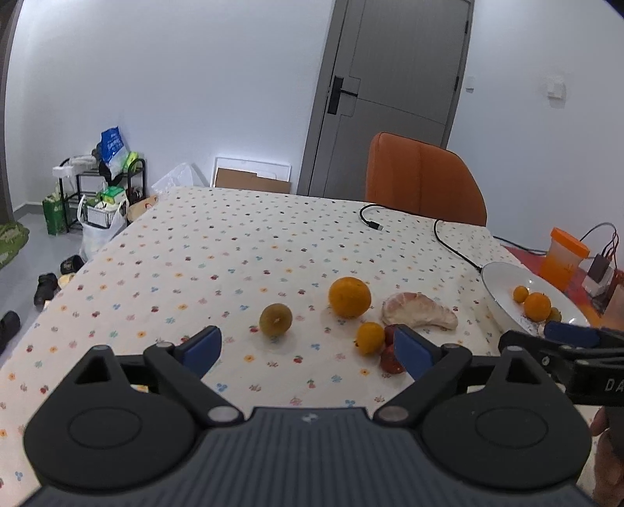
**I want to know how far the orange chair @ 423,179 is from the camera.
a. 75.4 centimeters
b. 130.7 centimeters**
a. 75.4 centimeters

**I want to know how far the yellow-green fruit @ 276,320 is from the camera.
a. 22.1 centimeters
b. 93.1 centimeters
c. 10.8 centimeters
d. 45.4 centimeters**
a. 22.1 centimeters

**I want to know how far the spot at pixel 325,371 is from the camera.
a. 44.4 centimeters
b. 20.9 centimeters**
b. 20.9 centimeters

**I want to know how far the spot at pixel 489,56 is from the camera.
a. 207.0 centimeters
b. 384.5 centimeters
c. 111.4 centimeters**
c. 111.4 centimeters

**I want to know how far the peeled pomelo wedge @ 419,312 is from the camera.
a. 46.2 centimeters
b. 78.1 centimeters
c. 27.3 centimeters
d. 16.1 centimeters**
c. 27.3 centimeters

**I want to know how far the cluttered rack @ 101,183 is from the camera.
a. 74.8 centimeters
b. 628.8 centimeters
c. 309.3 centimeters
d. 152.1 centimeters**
d. 152.1 centimeters

